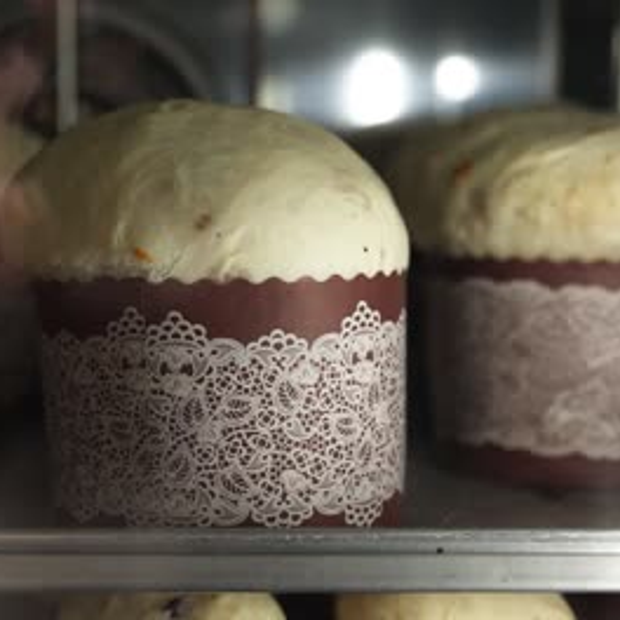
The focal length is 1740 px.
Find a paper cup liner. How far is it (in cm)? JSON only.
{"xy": [226, 402], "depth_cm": 71.9}
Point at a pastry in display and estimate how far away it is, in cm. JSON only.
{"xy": [217, 322], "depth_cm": 71.2}
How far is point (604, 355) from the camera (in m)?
0.80
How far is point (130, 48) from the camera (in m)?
1.07
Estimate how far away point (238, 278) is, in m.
0.71
